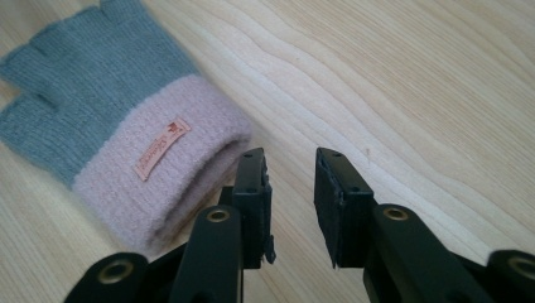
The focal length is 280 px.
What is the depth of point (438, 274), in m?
0.050
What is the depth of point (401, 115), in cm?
17.1
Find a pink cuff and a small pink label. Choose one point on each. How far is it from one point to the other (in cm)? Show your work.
Pink cuff: pixel (145, 208), depth ≈ 11.7 cm
Small pink label: pixel (177, 129), depth ≈ 12.5 cm
Difference in the image plane ≈ 3.6 cm
Depth difference = 12.5 − 11.7 = 0.8 cm
Distance = √(difference in the image plane² + depth difference²) = √(3.6² + 0.8²) = 3.7 cm
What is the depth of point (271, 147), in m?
0.165
